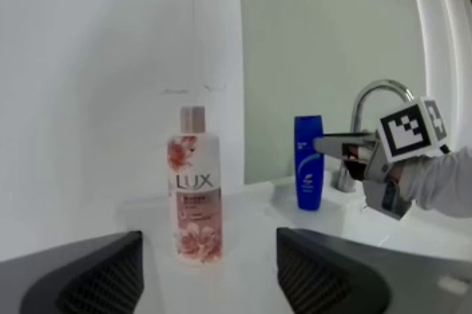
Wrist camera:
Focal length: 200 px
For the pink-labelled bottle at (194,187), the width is 64 mm.
